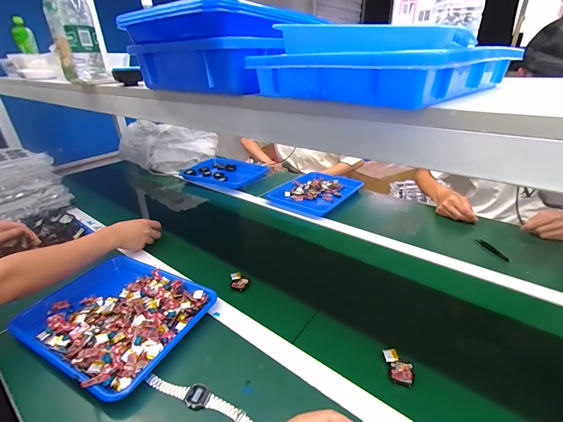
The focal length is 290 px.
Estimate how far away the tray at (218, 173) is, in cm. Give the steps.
Edge pixels: (179, 175), (268, 168)
Physical size: about 39.7 cm
Size in the image = sqrt((268 - 179)^2 + (175 - 168)^2) = 89 px
Depth = focal length * physical size / size in the image = 290 * 39.7 / 89 = 129.4 cm
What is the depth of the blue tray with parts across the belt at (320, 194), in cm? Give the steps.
Edge pixels: (265, 196), (363, 183)
Physical size: about 37.4 cm
Size in the image = sqrt((363 - 265)^2 + (196 - 183)^2) = 99 px
Depth = focal length * physical size / size in the image = 290 * 37.4 / 99 = 109.6 cm
